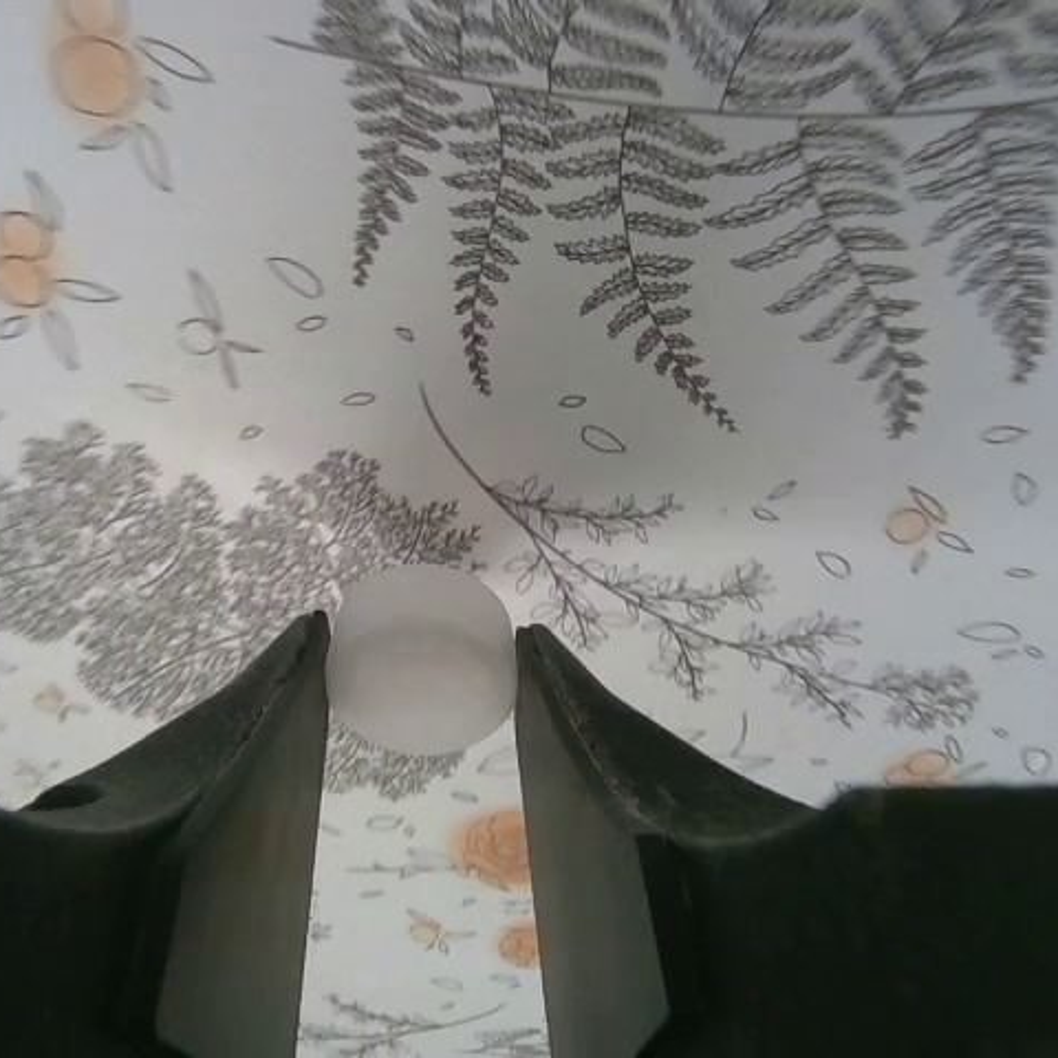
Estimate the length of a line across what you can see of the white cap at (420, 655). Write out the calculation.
Actual span ≈ 3.2 cm
Opposite edges: (420, 565), (420, 757)
Span in the image = 757 - 565 = 192 px
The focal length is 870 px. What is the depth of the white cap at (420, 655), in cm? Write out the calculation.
Depth = focal length · actual span / span in the image = 870 · 3.2 / 192 = 14.5 cm
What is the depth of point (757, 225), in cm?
13.3
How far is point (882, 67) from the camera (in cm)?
12.1
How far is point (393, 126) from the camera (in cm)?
13.1
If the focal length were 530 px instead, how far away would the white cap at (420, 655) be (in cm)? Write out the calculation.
Depth = focal length · actual span / span in the image = 530 · 3.2 / 192 = 8.8 cm
